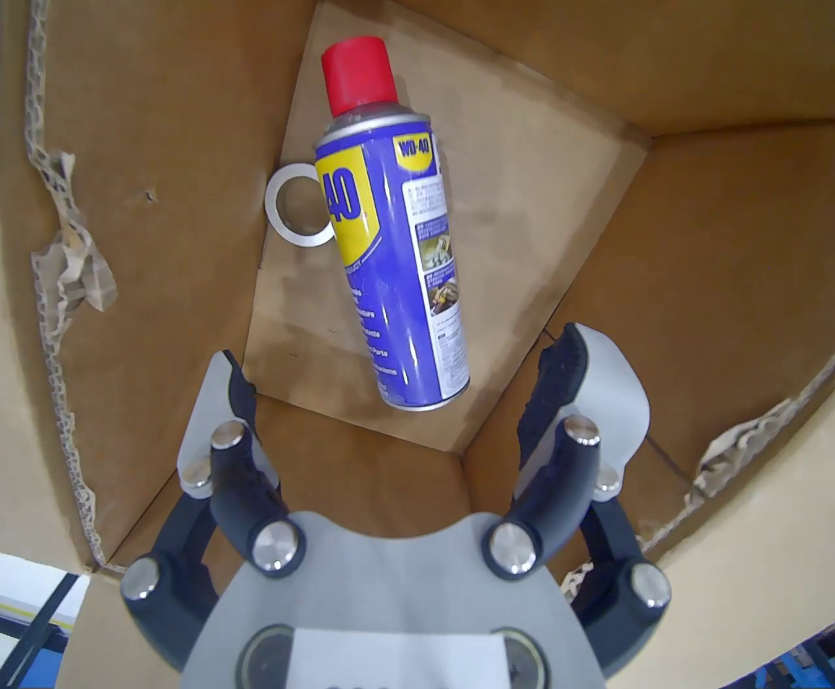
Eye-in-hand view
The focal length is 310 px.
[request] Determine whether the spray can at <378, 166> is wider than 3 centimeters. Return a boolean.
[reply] true
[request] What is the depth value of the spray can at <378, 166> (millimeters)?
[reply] Somewhere near 139 millimeters.
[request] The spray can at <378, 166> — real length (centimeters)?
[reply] I'd say 19.4 centimeters.
